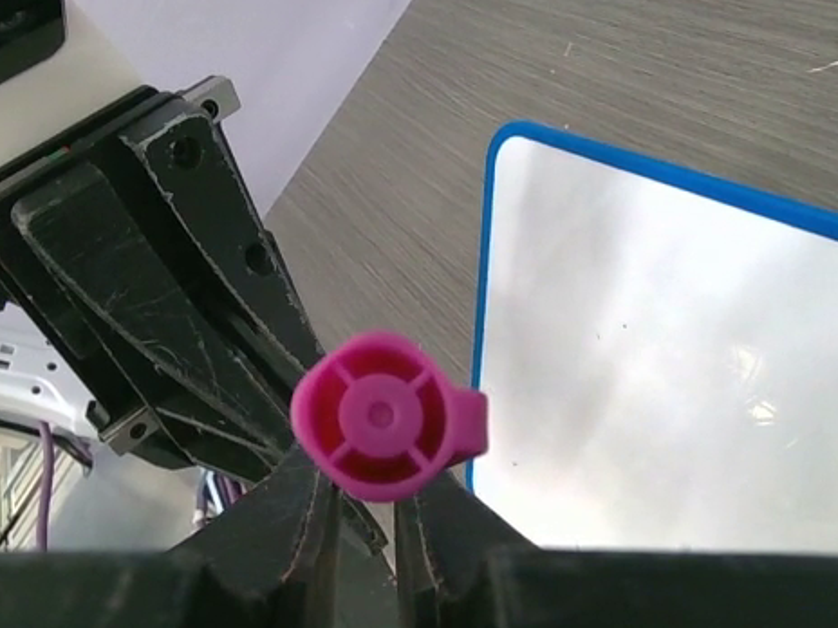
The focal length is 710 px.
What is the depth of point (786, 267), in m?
0.203
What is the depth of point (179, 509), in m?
0.653
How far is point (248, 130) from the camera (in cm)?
74.1
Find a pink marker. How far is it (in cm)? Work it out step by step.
Pixel: (381, 421)
Endpoints: (330, 478), (440, 368)
Apparent span = sqrt((440 - 330)^2 + (478 - 368)^2) = 156 px
Actual span ≈ 1.7 cm
Depth = focal length * actual span / apparent span = 710 * 1.7 / 156 = 7.7 cm
